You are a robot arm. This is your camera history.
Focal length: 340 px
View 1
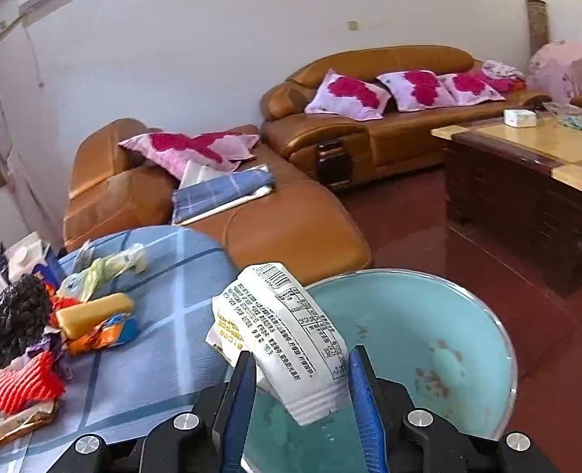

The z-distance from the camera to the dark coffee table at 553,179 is 0.818 m.
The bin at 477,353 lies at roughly 0.244 m from the camera.
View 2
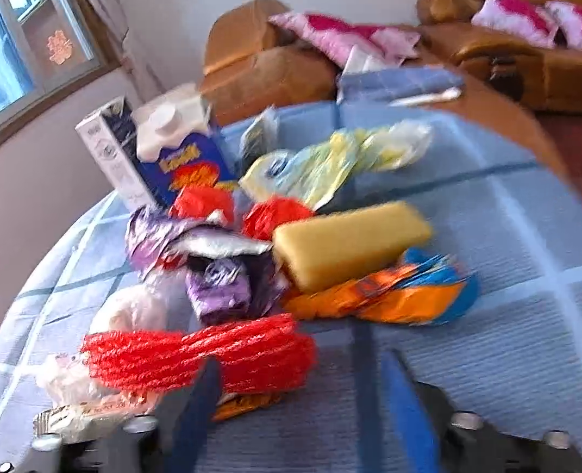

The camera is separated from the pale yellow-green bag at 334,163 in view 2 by 0.210 m.
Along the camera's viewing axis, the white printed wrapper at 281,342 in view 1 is 0.119 m out.
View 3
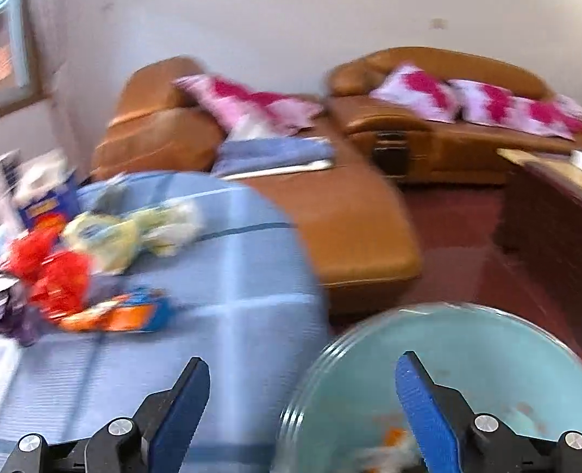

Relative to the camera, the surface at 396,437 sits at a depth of 0.276 m.
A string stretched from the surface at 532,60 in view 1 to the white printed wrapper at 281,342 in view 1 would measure 4.163 m.
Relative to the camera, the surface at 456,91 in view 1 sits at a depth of 2.133 m.
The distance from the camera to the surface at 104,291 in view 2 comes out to 0.273 m.
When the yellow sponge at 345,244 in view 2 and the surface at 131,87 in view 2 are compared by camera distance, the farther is the surface at 131,87 in view 2.
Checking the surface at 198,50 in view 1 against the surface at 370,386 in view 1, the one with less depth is the surface at 370,386 in view 1.
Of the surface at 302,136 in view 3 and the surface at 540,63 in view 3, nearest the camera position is the surface at 302,136 in view 3.
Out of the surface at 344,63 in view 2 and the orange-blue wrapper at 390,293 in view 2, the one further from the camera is the surface at 344,63 in view 2.
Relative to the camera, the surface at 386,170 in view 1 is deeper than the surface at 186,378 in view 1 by 1.729 m.
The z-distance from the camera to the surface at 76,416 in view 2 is 0.130 m.
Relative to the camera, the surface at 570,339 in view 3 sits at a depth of 0.833 m.
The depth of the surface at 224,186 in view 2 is 0.321 m.
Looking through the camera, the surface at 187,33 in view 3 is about 2.093 m away.
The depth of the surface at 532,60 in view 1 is 2.607 m.
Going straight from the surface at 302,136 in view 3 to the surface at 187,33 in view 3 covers 1.407 m.
